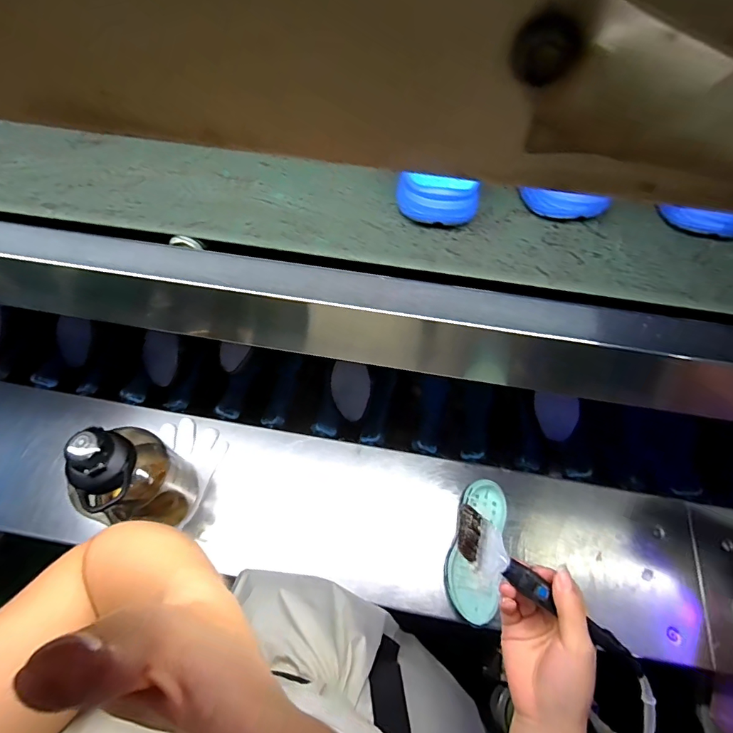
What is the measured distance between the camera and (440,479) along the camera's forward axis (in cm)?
69.6

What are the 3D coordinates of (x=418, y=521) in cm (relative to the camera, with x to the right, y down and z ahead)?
(8.3, 24.6, 66.9)

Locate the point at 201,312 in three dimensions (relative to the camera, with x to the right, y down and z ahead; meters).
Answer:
(-0.254, -0.082, 0.648)

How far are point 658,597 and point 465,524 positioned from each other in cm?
53.4

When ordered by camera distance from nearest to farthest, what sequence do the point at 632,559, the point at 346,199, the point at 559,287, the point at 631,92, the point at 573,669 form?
the point at 631,92, the point at 573,669, the point at 559,287, the point at 346,199, the point at 632,559

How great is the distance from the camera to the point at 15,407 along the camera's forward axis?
74.7 centimetres

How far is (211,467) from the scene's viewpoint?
27.96 inches

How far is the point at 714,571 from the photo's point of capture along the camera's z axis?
0.685 metres

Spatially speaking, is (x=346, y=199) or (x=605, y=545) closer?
(x=346, y=199)

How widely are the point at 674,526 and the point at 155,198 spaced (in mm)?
893

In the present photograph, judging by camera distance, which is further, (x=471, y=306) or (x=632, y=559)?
(x=632, y=559)

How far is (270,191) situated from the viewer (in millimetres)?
438

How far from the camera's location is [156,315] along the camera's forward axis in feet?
2.012

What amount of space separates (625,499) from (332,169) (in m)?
0.697

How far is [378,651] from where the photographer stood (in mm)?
458

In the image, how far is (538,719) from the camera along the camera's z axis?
1.012 ft

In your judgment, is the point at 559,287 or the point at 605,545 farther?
the point at 605,545

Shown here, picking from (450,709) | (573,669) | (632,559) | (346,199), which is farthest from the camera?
(632,559)

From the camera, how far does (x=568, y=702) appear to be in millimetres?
299

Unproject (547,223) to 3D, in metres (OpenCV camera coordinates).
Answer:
(0.182, -0.143, 0.424)

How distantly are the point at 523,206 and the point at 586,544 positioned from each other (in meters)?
0.545

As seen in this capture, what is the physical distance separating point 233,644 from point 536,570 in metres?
0.279

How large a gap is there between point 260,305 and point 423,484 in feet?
1.505
